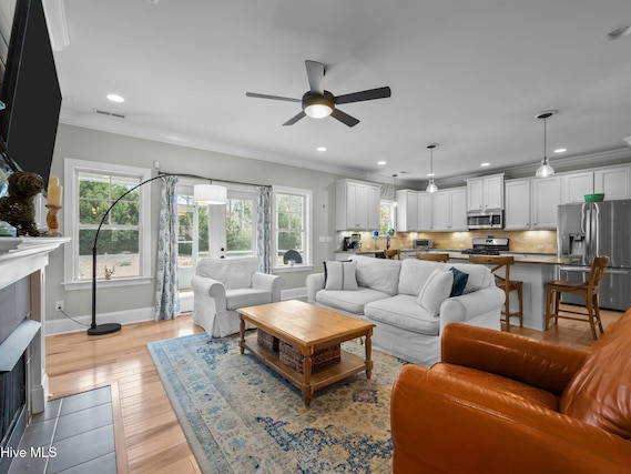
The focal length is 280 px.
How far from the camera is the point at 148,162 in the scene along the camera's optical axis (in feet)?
13.5

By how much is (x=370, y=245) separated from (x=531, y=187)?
143 inches

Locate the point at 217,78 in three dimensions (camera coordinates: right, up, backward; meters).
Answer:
(-0.96, 1.56, -2.77)

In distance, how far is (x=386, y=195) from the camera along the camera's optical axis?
7606mm

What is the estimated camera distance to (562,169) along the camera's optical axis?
19.5ft

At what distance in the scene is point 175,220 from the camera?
424 cm

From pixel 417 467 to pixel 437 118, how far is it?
383 cm

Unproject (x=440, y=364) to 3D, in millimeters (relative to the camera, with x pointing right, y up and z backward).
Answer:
(744, -758, -1706)

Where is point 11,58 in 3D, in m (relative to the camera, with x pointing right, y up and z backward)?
(-1.33, 0.78, -1.22)

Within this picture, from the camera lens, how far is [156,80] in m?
2.81

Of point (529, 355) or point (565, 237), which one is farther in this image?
point (565, 237)

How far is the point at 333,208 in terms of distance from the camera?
6422 millimetres

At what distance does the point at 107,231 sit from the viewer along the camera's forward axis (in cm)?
391

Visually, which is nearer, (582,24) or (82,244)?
(582,24)

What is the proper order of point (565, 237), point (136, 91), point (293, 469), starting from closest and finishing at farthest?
point (293, 469)
point (136, 91)
point (565, 237)

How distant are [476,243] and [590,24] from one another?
5682mm

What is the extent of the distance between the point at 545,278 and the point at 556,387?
299cm

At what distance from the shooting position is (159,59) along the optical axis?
2474 millimetres

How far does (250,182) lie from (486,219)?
5.43 m

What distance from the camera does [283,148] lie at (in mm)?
4993

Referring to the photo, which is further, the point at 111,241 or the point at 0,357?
the point at 111,241

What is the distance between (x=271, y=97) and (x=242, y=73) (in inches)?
19.3

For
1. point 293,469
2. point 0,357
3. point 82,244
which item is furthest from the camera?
point 82,244
